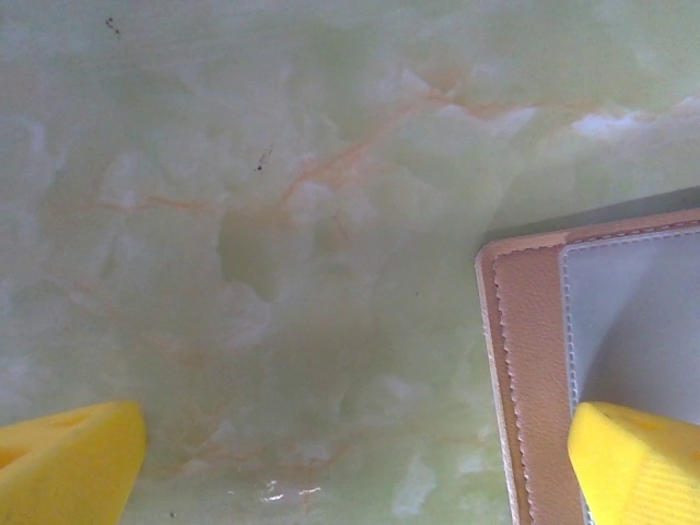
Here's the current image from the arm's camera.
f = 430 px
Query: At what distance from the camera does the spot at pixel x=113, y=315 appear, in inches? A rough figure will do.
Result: Along the camera's viewing axis, the spot at pixel x=113, y=315 is 4 in out.
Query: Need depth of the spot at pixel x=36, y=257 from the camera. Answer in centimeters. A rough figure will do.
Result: The z-distance from the camera to the spot at pixel x=36, y=257 is 9 cm.
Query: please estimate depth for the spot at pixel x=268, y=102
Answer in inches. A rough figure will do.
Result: Along the camera's viewing axis, the spot at pixel x=268, y=102 is 4 in out.
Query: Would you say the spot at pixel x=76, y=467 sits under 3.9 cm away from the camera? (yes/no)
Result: No
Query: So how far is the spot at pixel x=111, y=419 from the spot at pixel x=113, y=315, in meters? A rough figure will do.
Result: A straight line from the spot at pixel x=111, y=419 to the spot at pixel x=113, y=315 would be 0.02 m long.
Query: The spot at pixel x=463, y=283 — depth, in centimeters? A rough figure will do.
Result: The spot at pixel x=463, y=283 has a depth from the camera of 10 cm.
